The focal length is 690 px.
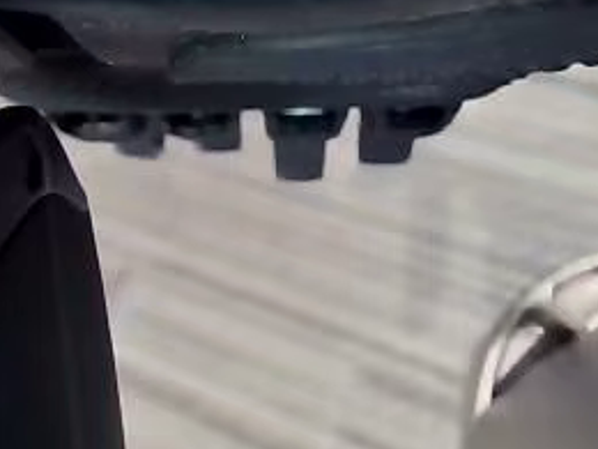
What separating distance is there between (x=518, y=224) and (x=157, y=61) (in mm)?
554

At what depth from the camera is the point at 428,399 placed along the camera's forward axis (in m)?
0.58

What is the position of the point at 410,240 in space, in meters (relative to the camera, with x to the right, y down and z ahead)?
(0.090, 0.013, 0.596)

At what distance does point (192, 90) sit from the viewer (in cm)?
7.7

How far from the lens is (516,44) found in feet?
0.23

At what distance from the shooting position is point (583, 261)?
57.9 centimetres

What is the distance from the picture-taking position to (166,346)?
61.5cm

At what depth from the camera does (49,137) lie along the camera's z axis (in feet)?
0.21

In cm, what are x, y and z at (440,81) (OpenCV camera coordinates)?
(1.5, -1.6, 7.9)

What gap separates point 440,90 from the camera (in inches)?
3.22

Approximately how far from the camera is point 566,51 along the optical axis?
0.245ft

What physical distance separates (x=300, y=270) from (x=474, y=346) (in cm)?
15.0

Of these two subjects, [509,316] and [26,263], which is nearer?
[26,263]

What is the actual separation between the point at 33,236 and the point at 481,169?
566 mm

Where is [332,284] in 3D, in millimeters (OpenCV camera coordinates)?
(27, 51, 600)

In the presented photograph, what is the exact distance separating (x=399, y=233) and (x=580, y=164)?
0.15 metres

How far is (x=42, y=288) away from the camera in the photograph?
0.199 ft
